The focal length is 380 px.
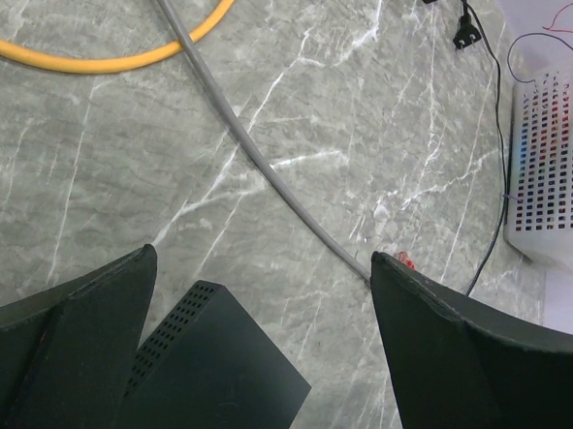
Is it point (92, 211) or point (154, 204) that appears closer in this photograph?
point (92, 211)

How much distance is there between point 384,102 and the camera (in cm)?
35.3

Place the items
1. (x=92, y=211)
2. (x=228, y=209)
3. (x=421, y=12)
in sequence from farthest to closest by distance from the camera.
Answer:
(x=421, y=12), (x=228, y=209), (x=92, y=211)

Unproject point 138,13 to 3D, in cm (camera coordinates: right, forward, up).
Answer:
(-7.7, 19.4, 10.5)

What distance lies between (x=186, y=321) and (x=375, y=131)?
23.9 centimetres

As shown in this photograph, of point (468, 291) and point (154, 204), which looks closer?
point (154, 204)

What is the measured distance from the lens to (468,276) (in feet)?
1.558

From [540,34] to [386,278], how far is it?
0.683 m

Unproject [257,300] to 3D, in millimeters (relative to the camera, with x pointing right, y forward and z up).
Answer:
(-19, 243, -55)

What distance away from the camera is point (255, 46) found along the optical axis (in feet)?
0.814

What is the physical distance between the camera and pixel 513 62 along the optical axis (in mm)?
622

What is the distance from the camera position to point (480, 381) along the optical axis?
70 millimetres

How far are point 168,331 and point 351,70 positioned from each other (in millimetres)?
251

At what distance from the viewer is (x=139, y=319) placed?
0.428 ft

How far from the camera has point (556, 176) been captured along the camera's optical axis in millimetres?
521

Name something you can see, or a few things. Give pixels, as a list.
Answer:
- grey cable [259,163]

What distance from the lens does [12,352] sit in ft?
0.224

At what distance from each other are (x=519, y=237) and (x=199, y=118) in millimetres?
514
